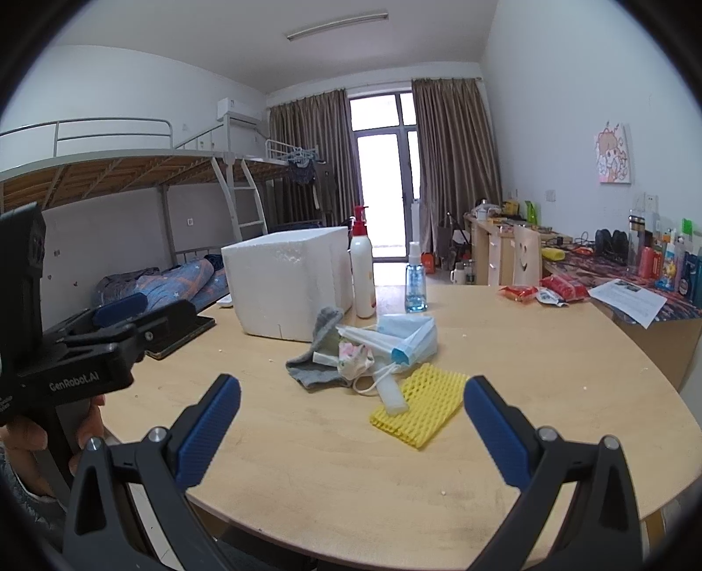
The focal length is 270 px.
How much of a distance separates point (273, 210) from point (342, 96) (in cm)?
207.6

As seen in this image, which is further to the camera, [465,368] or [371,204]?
[371,204]

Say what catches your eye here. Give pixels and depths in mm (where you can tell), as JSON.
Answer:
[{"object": "white tube", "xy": [390, 392], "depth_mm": 260}, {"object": "grey sock", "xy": [316, 376], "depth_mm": 310}, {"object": "floral mask", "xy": [355, 358], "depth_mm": 288}, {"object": "white foam box", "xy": [287, 285], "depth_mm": 390}, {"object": "yellow foam net", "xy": [419, 403]}]

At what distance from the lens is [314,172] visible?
9.498 ft

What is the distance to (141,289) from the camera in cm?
118.7

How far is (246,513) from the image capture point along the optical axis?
0.493 feet

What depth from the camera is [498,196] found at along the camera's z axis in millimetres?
2996

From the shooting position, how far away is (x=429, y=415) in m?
0.233

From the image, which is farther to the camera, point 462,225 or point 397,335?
point 462,225

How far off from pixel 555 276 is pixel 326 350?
0.559 m

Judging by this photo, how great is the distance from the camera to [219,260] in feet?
6.281

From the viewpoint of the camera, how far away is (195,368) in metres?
0.363

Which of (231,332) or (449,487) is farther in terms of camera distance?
(231,332)

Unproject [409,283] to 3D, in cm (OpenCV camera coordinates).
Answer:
(10.5, -2.9, 48.6)

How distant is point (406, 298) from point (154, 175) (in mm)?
2265

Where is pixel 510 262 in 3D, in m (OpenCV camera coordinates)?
(1.022, -0.236, 1.504)

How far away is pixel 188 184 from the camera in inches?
94.01

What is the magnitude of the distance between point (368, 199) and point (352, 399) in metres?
3.825
